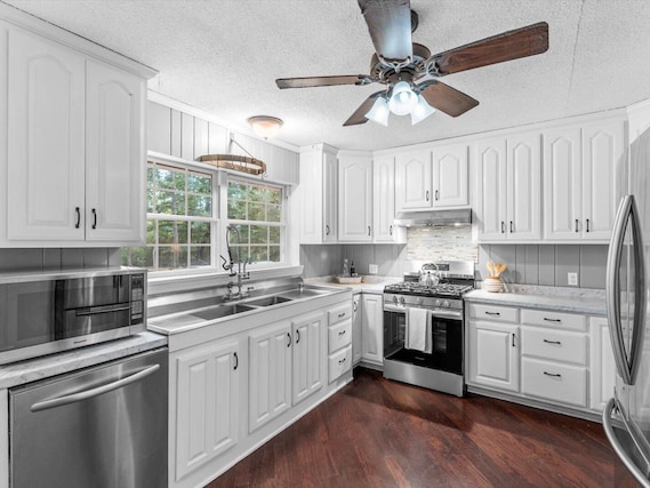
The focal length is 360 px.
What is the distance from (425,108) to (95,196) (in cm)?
182

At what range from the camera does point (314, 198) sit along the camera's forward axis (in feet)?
12.9

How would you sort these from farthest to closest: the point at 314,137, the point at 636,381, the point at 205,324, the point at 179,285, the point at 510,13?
the point at 314,137 > the point at 179,285 > the point at 205,324 > the point at 510,13 > the point at 636,381

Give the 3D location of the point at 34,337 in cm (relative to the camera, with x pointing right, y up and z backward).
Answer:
(-125, -40, -151)

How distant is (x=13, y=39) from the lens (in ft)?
5.28

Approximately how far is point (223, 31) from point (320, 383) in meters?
2.67

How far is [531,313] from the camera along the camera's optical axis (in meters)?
3.00

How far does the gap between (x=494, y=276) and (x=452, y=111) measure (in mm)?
2077

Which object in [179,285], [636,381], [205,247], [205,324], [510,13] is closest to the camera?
[636,381]

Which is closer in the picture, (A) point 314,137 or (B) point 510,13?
(B) point 510,13

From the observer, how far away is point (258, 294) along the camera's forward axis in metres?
3.33

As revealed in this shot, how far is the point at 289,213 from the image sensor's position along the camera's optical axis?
13.3 feet

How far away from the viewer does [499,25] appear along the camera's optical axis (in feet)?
5.72

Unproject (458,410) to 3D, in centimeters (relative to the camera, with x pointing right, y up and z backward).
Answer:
(112, -140, -301)

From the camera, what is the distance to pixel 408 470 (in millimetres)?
2239

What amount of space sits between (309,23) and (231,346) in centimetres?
188

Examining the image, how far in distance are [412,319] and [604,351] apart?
1.46 metres

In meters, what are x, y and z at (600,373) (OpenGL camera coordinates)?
(2.11, -0.99, -2.75)

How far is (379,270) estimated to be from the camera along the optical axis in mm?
4454

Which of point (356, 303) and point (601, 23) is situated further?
point (356, 303)

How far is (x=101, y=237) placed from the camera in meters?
1.93

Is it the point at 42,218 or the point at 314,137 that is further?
the point at 314,137

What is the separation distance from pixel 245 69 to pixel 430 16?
110 centimetres
